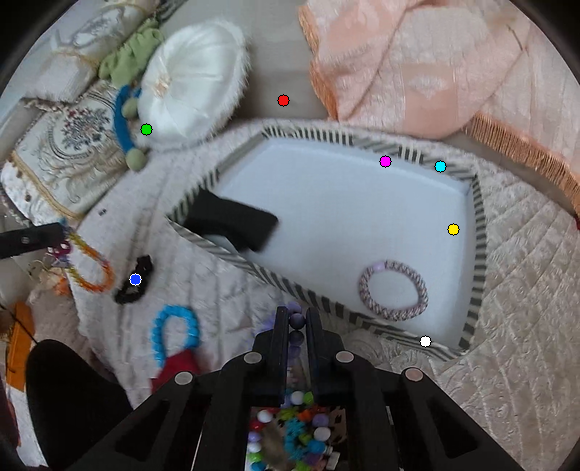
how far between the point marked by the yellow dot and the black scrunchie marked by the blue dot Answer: 37.3 cm.
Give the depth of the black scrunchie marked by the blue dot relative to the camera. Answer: 22.4 cm.
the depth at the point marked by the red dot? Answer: 44.3 cm.
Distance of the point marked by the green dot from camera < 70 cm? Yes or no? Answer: Yes.
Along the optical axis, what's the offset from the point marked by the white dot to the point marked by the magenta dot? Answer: 14.7 cm.
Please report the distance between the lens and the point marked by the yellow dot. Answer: 19.8 cm.
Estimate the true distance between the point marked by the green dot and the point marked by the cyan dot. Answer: 67.0 cm.
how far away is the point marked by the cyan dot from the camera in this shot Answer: 22.3 cm.
